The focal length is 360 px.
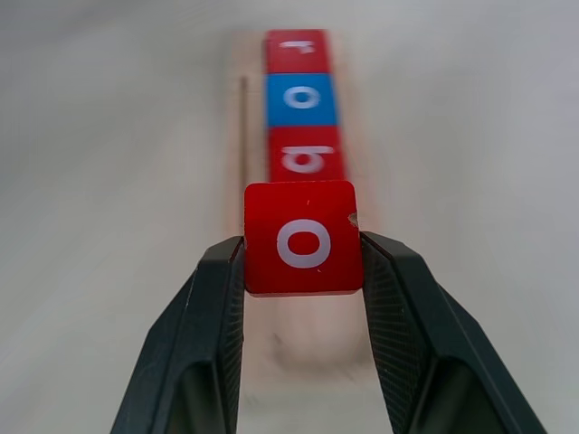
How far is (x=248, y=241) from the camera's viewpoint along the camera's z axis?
0.10 m

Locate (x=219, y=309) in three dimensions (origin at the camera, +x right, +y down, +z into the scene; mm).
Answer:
(-12, 17, 65)

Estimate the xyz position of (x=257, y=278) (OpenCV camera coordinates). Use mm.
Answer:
(-7, 17, 95)

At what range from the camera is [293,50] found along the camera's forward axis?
16.6 centimetres

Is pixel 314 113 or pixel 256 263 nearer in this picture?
pixel 256 263

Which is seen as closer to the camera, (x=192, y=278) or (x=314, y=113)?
(x=192, y=278)

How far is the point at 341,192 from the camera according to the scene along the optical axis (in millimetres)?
102

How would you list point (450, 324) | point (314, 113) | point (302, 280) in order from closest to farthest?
1. point (450, 324)
2. point (302, 280)
3. point (314, 113)

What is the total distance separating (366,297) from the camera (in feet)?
0.31

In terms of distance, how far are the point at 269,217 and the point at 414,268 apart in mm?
42

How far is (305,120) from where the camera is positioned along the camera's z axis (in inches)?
5.84

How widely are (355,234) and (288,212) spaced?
0.064 ft

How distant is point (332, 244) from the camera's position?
3.76 inches

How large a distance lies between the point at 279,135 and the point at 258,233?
60 mm

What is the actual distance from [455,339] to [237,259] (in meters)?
0.05

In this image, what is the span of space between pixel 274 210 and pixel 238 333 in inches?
1.42

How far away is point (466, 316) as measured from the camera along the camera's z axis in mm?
66

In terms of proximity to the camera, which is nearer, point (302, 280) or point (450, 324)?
point (450, 324)

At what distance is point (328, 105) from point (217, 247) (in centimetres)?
8.7

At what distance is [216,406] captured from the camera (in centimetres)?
6.4

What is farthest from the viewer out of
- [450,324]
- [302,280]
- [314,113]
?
[314,113]

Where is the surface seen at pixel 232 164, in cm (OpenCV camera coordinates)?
(-2.4, -2.4, 16.6)

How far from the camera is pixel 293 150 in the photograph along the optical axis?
0.14 meters
